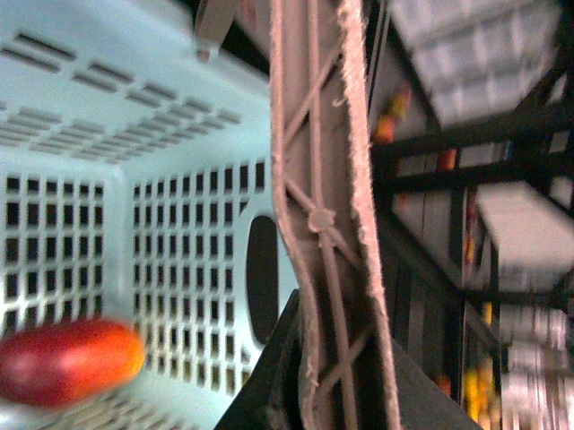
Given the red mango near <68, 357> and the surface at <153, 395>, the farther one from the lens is the surface at <153, 395>.
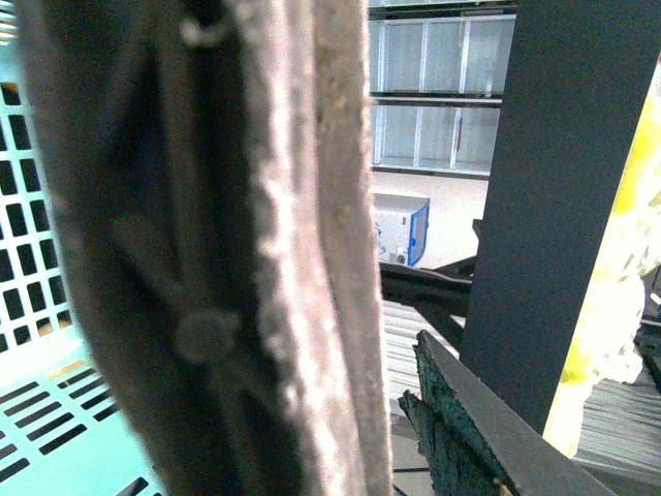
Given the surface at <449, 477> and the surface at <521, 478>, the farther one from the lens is the surface at <449, 477>.
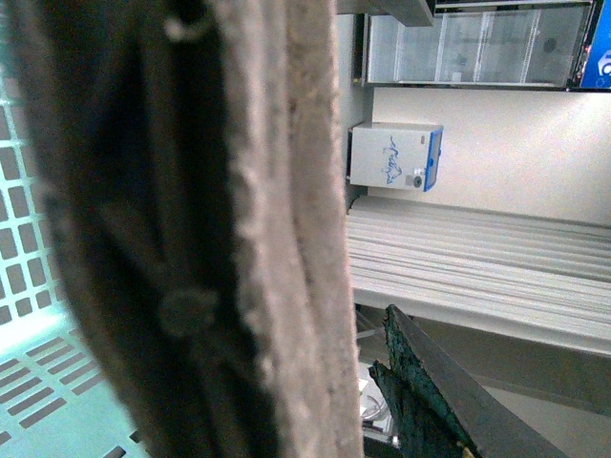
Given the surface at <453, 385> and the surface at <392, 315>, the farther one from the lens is the surface at <392, 315>.
